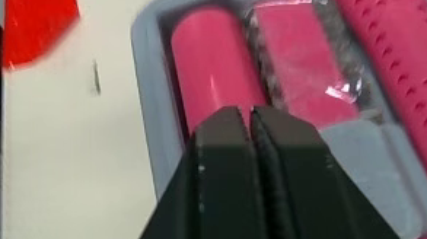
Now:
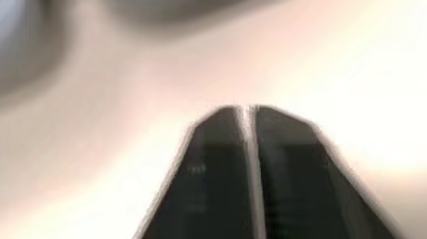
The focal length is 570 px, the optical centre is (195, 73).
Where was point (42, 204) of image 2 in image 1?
out of view
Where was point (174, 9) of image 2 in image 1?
out of view
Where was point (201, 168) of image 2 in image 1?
on the gripper
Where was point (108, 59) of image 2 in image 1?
out of view
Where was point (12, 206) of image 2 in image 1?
out of view
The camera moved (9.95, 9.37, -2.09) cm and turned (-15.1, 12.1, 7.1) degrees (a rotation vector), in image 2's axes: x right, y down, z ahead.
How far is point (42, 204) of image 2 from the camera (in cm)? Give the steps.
In image 1: out of view, so can't triangulate
Depth: about 11.0 cm
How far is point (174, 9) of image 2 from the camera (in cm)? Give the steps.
In image 1: out of view, so can't triangulate
Depth: about 11.8 cm
